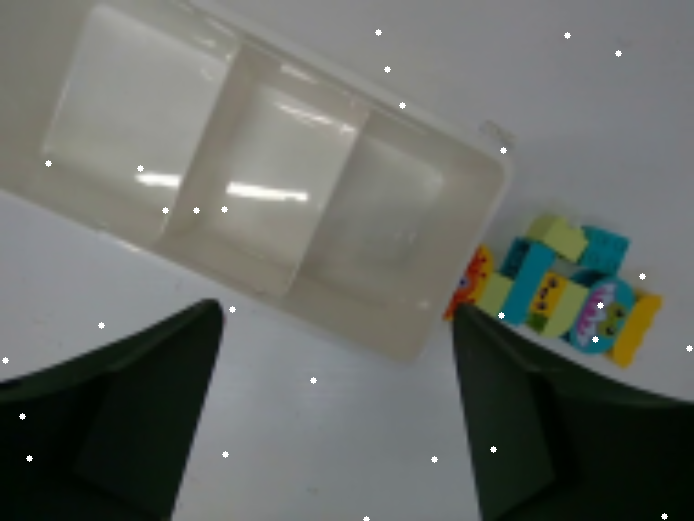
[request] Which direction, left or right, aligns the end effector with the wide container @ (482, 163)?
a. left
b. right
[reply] b
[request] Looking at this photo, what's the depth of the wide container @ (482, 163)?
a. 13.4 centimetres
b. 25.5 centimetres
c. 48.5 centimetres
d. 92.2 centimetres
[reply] b
